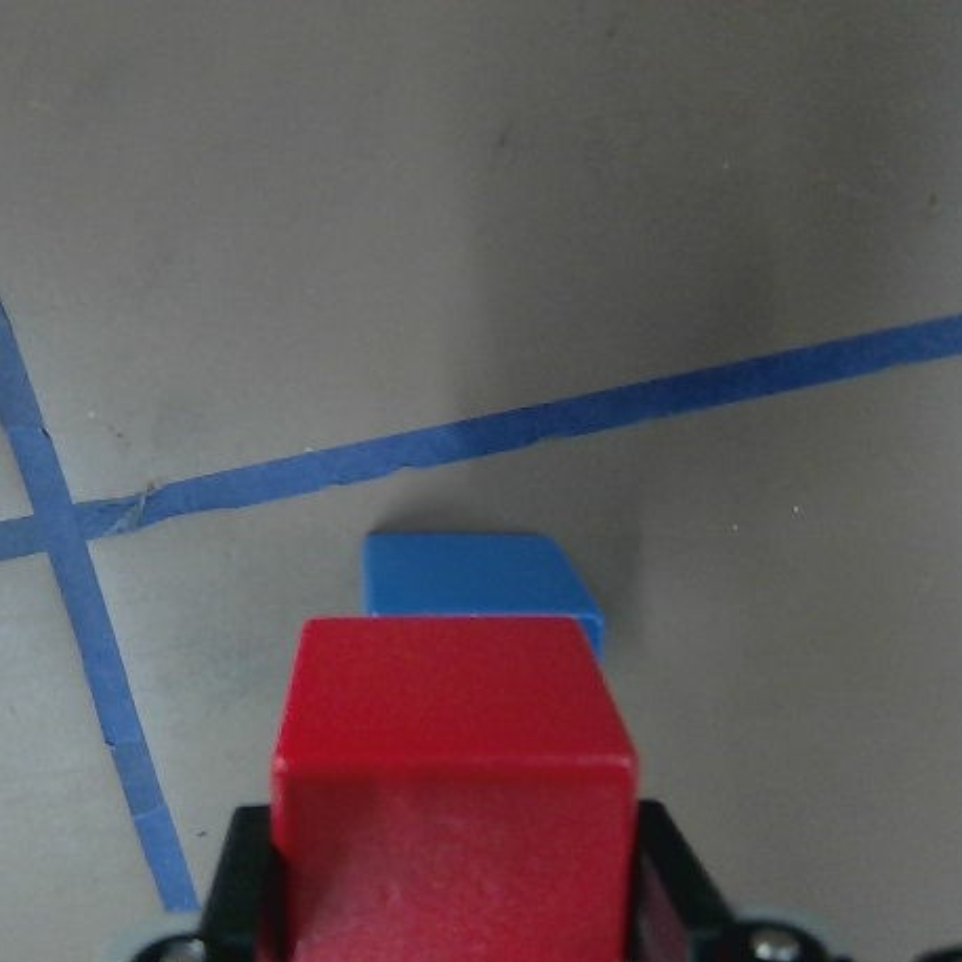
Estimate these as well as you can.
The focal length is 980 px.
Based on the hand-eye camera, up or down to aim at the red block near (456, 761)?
Move up in the image.
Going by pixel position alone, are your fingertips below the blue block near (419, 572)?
Yes.
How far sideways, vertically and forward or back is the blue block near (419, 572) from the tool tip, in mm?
It's 2 mm to the left, 35 mm up and 65 mm forward.
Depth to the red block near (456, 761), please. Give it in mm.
That's 130 mm.
